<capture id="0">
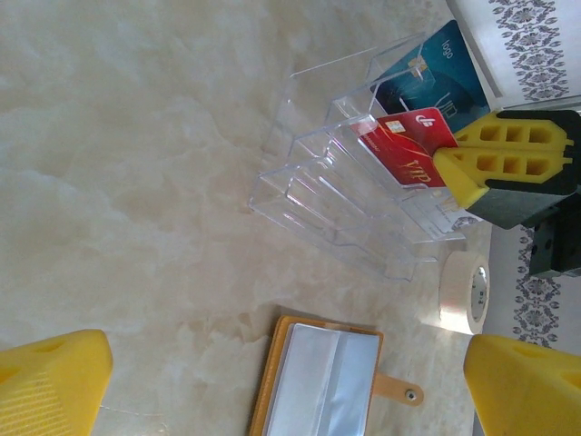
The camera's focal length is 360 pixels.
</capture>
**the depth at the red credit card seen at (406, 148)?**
~221 mm.

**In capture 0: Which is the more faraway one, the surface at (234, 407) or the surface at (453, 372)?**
The surface at (453, 372).

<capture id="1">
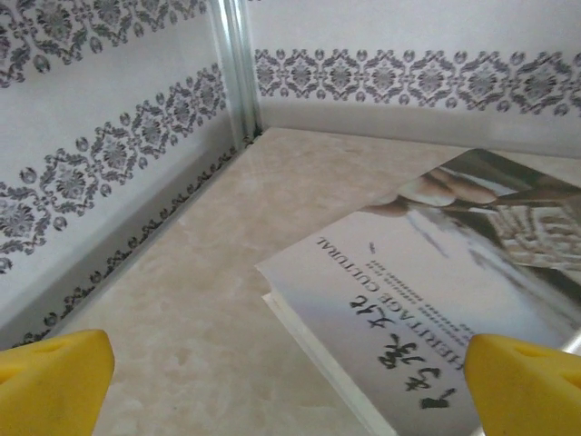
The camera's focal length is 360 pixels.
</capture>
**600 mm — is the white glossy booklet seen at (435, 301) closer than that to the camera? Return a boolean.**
True

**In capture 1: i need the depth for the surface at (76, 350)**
~79 mm.

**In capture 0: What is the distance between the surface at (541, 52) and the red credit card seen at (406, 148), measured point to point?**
~553 mm.

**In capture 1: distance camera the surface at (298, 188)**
~420 mm.

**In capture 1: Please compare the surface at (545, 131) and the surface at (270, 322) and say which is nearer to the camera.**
The surface at (270, 322).

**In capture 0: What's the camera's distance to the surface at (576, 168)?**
~177 mm.

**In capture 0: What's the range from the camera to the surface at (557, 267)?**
~201 mm.

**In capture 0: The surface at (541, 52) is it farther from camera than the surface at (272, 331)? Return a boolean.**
True

